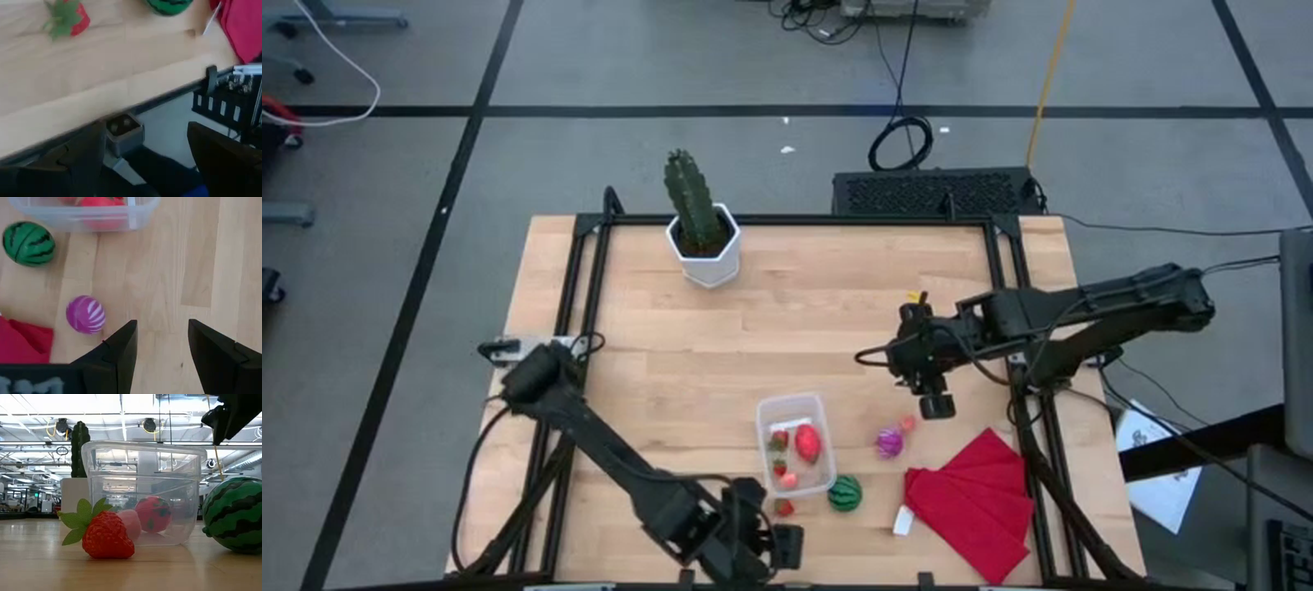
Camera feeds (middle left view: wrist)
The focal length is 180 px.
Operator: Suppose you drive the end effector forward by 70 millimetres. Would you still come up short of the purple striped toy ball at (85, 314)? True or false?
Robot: true
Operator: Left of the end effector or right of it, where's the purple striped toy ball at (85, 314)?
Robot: left
